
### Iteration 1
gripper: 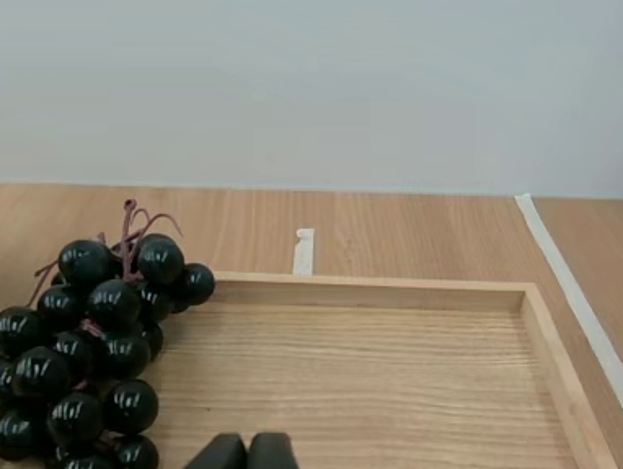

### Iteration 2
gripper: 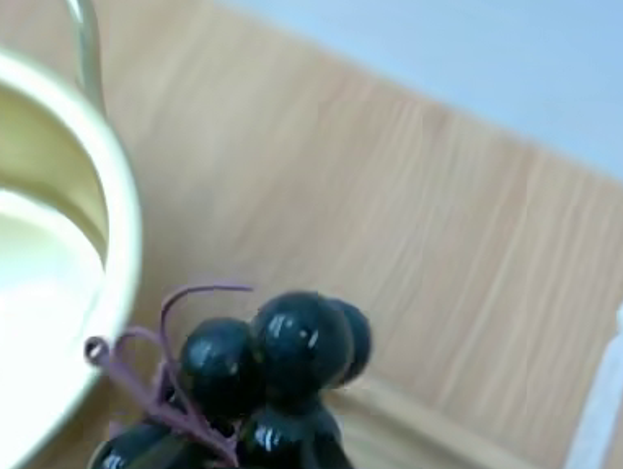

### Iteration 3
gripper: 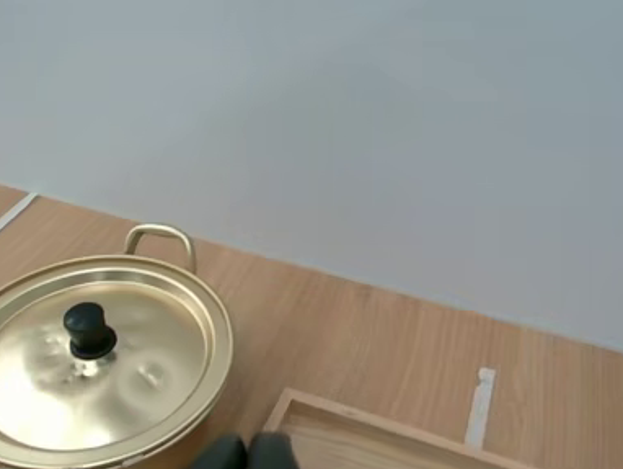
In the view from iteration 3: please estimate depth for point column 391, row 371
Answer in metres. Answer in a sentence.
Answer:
The distance from the camera to point column 391, row 371 is 0.465 m.
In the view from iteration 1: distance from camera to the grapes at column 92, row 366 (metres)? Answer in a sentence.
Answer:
The grapes at column 92, row 366 appear at a camera distance of 0.256 m.

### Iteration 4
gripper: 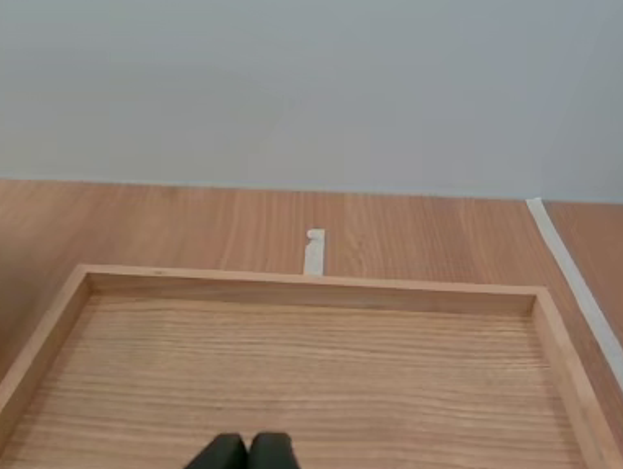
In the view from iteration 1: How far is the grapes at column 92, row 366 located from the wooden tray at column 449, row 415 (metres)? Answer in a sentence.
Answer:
The real-world distance between the grapes at column 92, row 366 and the wooden tray at column 449, row 415 is approximately 0.157 m.
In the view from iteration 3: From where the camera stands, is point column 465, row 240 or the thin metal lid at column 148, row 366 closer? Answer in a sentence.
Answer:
Between point column 465, row 240 and the thin metal lid at column 148, row 366, the one that comes first in depth is the thin metal lid at column 148, row 366.
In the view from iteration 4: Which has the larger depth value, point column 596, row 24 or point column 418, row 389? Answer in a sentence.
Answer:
Of the two, point column 596, row 24 and point column 418, row 389, the farther is point column 596, row 24.
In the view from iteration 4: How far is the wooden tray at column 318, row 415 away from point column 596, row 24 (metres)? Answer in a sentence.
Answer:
The wooden tray at column 318, row 415 and point column 596, row 24 sit about 0.316 m from each other.
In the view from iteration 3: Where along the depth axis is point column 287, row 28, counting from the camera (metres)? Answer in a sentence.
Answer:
Looking through the camera, point column 287, row 28 is about 0.436 m away.
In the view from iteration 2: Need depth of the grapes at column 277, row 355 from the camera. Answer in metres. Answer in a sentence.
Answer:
The grapes at column 277, row 355 appear at a camera distance of 0.114 m.
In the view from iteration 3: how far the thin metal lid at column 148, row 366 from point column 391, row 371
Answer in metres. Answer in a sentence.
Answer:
The direct distance between the thin metal lid at column 148, row 366 and point column 391, row 371 works out to 0.184 m.
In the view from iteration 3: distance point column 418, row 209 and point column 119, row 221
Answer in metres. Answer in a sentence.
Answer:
The Euclidean distance from point column 418, row 209 to point column 119, row 221 measures 0.283 m.
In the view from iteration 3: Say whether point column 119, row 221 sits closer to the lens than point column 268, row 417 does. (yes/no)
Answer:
no
